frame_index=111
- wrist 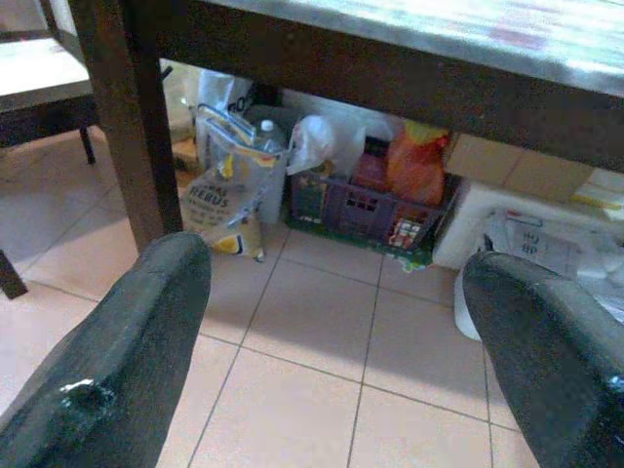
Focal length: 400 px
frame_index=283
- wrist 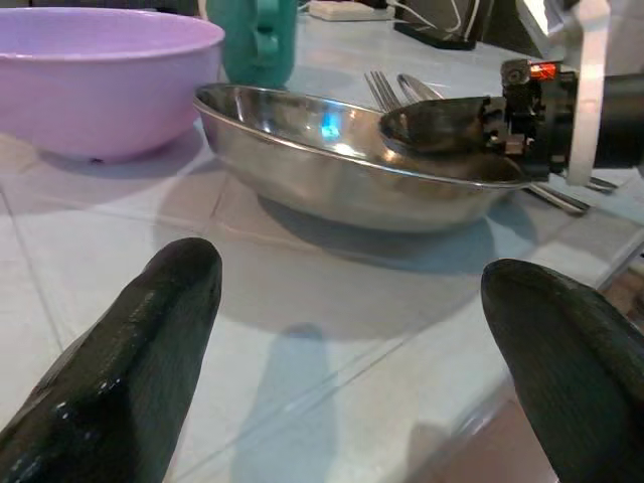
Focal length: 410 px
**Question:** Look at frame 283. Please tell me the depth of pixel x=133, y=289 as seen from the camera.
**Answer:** 2.8 inches.

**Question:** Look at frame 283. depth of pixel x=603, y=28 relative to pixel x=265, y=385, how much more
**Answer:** 1.5 inches.

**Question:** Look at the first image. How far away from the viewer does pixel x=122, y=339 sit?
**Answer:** 2.4 inches.

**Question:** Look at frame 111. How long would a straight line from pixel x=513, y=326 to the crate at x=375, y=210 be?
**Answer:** 38.8 inches.

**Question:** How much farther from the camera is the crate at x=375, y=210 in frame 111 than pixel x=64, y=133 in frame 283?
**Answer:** 33.9 inches.

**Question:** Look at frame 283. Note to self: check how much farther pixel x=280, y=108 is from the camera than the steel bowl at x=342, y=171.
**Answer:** 4.4 inches.

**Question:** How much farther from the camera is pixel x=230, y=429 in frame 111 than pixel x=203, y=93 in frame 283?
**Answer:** 21.8 inches.

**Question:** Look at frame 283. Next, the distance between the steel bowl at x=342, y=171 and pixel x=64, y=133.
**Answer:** 5.7 inches.

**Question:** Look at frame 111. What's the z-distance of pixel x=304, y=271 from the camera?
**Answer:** 40.6 inches.

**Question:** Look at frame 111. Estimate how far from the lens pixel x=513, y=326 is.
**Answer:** 3.2 inches.

